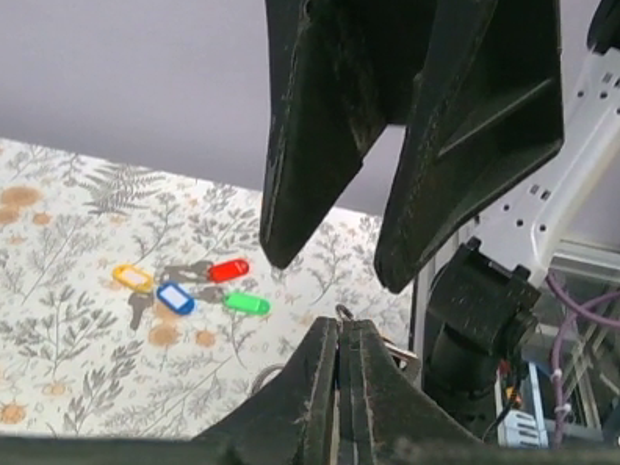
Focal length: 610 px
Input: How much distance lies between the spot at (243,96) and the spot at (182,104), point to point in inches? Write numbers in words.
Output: three inches
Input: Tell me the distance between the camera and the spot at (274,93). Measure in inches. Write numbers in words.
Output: seven inches
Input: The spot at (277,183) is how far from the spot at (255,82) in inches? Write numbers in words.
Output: twenty-five inches
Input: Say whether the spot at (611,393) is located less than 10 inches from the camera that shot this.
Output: nope
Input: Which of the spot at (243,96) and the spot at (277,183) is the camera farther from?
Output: the spot at (243,96)
